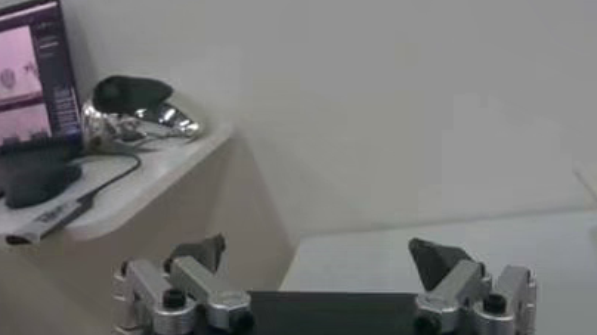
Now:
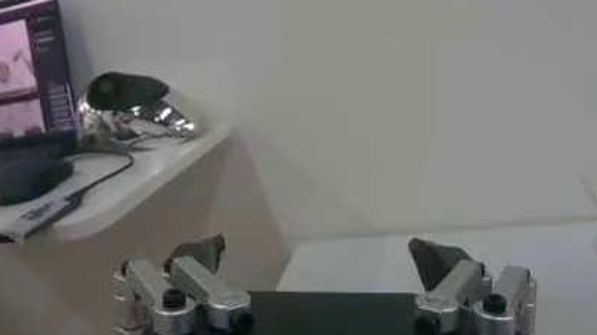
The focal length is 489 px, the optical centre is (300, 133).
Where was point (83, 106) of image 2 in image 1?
[88, 110]
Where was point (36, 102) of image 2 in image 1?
[41, 107]
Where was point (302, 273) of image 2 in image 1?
[304, 271]
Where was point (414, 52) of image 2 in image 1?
[412, 48]
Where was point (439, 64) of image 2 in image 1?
[437, 59]
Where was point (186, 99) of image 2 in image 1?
[190, 100]
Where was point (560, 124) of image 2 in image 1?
[557, 116]
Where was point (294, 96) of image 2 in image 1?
[295, 95]
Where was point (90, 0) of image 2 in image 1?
[92, 5]
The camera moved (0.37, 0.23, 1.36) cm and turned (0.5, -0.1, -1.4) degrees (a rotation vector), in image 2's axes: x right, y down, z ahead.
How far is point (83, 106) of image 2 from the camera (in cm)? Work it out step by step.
Match in image 1: (88, 110)
Lens distortion: small
Corrected for the turn = (88, 110) rotated by (-0.5, 0.1, 1.4) degrees = (90, 109)
Disparity in x = 90 - 83 = 7 px, too small to triangulate
Depth ~ 72.9 cm
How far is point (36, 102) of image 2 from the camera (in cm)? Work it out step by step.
Match in image 1: (41, 107)
Lens distortion: small
Corrected for the turn = (41, 107) rotated by (-0.5, 0.1, 1.4) degrees = (43, 105)
Disparity in x = 43 - 36 = 7 px, too small to triangulate
Depth ~ 78.9 cm
